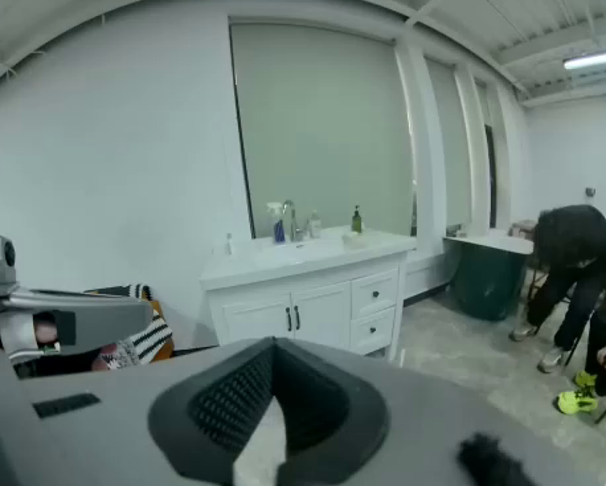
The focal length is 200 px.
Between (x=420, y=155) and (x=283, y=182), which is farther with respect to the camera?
(x=420, y=155)

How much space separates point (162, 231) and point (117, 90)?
3.217ft

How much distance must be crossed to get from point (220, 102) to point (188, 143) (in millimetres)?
319

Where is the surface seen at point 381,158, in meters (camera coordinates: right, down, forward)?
(0.683, -0.714, 1.591)

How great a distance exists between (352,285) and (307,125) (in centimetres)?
115.0

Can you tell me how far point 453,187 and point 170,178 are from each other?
2.629m

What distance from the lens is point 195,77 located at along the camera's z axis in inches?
35.04

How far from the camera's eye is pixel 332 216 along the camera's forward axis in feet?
5.041

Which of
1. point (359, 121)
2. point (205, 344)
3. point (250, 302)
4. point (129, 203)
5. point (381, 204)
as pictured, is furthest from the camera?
point (381, 204)

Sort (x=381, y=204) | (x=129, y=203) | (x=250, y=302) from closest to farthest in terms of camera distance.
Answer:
(x=250, y=302)
(x=129, y=203)
(x=381, y=204)

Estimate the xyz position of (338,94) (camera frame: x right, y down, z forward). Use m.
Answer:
(0.305, -1.168, 1.364)

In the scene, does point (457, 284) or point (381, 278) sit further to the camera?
point (457, 284)

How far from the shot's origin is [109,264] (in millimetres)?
914

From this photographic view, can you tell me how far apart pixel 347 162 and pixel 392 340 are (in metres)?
1.291

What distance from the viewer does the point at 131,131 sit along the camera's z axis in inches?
32.72

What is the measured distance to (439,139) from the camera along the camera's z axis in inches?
60.92

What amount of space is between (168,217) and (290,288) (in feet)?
2.708

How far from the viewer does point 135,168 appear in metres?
0.884

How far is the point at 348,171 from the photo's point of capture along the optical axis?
150.9 centimetres

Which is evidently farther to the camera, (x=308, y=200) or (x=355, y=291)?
(x=308, y=200)

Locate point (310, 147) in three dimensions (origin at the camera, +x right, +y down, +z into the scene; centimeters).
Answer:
(6.3, -69.3, 137.1)

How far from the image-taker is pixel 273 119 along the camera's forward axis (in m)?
1.247

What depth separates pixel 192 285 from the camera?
111.9 centimetres
